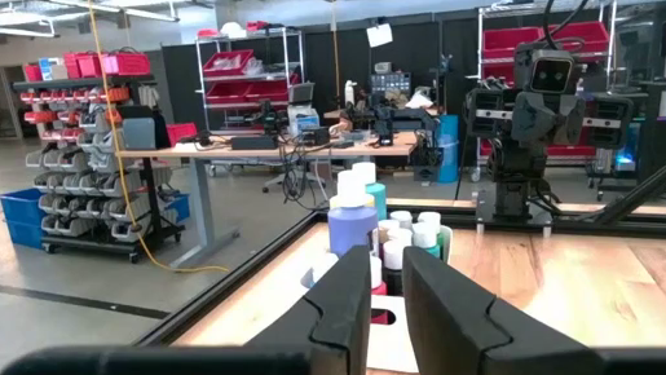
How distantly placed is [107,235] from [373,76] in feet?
10.003

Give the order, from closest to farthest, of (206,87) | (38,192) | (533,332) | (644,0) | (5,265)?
1. (533,332)
2. (5,265)
3. (38,192)
4. (644,0)
5. (206,87)

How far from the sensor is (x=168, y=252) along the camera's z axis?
121.79 inches

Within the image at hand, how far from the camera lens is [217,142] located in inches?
102.17

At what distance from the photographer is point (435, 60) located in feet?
14.861

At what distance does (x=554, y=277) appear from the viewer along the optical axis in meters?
0.546

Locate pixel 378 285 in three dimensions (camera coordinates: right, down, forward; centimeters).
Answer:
(4.2, 9.0, 38.1)

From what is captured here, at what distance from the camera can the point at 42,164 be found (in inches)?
120.89

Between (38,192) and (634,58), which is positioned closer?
(38,192)

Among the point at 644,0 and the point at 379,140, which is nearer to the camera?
the point at 379,140

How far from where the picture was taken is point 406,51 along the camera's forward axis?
462.9cm

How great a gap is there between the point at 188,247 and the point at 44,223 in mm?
1114

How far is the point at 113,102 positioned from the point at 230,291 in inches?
100.75

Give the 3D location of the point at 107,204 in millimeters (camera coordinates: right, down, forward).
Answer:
(-1562, 123, 2961)

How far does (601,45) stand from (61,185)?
4.670m

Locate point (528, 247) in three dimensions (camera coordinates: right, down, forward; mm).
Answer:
(310, 95, 648)

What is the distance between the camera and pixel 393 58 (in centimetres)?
467.9

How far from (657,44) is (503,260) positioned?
4558 millimetres

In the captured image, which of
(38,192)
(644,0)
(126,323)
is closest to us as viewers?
(126,323)

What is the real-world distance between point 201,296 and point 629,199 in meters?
0.669

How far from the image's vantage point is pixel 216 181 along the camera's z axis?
17.437 ft

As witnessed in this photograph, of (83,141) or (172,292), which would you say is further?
(83,141)

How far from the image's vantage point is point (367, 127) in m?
2.484
